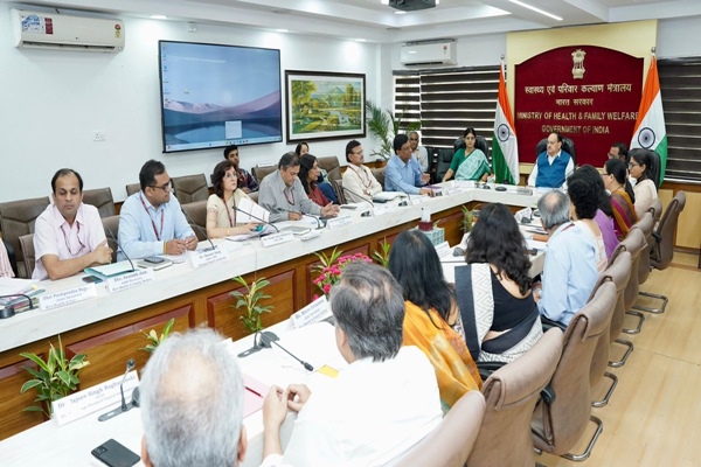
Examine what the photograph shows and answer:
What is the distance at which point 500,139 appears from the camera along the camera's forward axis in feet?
23.1

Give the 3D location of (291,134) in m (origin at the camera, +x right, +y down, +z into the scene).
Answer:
(-0.73, -1.22, 6.98)

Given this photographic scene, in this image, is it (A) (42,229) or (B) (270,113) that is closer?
(A) (42,229)

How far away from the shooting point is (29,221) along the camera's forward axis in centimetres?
438

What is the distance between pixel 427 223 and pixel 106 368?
2451mm

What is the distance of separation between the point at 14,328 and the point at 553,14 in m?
5.61

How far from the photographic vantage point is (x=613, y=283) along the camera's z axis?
2238mm

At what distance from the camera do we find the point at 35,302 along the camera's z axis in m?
2.31

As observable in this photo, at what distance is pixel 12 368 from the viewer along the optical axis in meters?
2.16

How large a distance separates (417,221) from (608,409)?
2.01 metres

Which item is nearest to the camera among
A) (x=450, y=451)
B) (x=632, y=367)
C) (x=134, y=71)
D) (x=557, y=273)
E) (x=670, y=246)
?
(x=450, y=451)

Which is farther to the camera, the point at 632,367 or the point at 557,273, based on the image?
the point at 632,367

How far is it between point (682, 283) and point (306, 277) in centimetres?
369

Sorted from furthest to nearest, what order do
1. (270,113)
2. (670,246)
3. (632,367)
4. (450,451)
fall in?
1. (270,113)
2. (670,246)
3. (632,367)
4. (450,451)

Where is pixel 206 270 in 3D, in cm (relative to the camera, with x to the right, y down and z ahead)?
(-73, 19, 283)

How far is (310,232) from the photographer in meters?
3.46

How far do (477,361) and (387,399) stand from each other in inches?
39.9

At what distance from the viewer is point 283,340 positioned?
209 cm

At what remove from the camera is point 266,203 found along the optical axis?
4156 millimetres

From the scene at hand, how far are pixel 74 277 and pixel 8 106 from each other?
269cm

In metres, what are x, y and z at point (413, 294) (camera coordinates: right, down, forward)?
(0.21, 0.20, 1.88)

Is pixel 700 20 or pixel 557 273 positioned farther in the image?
pixel 700 20

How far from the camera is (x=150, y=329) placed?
2650mm
